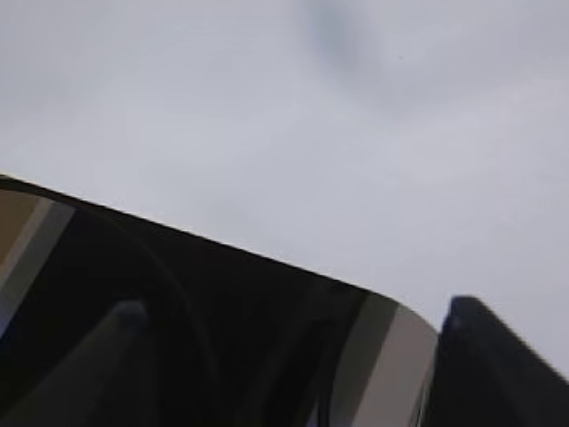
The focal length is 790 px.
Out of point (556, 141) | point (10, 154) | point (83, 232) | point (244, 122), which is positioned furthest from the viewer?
point (83, 232)

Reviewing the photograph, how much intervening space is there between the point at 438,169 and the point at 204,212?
0.301ft

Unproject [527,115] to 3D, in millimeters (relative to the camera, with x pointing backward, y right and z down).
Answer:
(-261, 81, -32)

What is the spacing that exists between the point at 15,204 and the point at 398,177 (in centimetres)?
108.0

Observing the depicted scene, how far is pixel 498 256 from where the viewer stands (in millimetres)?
282

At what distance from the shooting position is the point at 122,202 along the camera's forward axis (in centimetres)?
31.5

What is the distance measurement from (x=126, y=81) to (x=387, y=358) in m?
0.506

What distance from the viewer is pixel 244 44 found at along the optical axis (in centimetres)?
27.7

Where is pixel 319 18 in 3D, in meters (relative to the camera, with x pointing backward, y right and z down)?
(-0.266, 0.012, -0.067)

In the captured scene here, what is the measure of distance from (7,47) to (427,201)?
0.553 feet

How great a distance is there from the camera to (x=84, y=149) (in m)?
0.310

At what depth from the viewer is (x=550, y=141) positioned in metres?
0.262

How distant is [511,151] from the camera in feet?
0.876

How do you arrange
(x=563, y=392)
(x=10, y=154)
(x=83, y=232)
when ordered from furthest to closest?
(x=83, y=232) > (x=10, y=154) > (x=563, y=392)

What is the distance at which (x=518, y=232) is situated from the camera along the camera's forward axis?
0.910 ft

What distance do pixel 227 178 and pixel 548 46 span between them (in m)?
0.124

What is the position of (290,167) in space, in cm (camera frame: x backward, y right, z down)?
(-29.0, 0.2, -1.7)

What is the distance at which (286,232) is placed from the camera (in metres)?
0.301

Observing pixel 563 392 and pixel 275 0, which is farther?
pixel 275 0

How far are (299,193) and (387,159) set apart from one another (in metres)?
0.036

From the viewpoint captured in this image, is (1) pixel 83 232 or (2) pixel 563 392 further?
(1) pixel 83 232

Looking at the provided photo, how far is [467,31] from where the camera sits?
0.255 meters

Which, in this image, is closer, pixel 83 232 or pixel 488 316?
pixel 488 316
